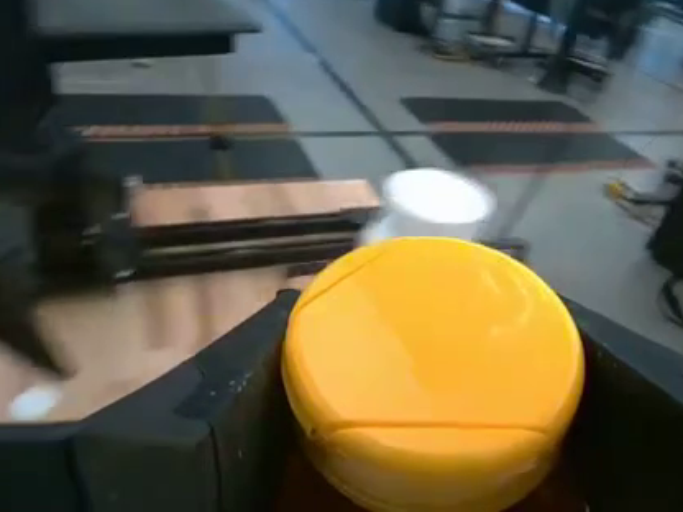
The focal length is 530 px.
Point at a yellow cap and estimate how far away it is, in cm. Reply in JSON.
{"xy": [432, 352], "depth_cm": 8.0}
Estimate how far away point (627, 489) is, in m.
0.073
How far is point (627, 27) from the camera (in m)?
4.150
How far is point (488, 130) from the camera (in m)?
3.275
